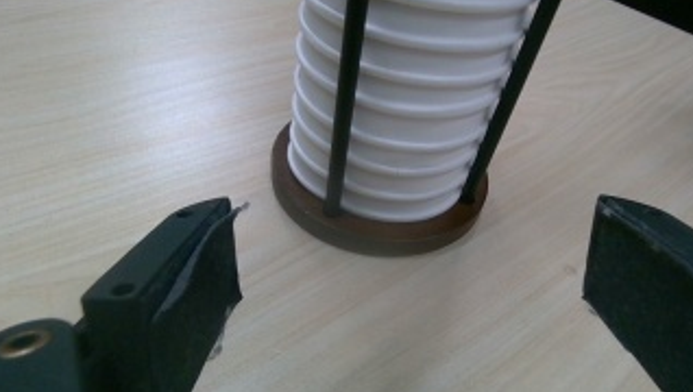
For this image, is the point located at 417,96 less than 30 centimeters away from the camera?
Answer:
yes
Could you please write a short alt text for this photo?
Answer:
A ribbed white cylinder with dark vertical rods stands on a round brown base between two black gripper fingers.
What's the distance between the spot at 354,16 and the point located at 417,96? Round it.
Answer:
4 centimeters
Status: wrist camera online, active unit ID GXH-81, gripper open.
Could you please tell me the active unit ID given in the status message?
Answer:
GXH-81
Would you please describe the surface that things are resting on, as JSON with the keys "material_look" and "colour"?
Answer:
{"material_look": "wood grain", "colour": "light beige"}
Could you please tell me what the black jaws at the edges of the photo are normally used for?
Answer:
Gripping and holding objects.
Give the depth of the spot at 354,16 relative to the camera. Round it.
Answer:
14 centimeters
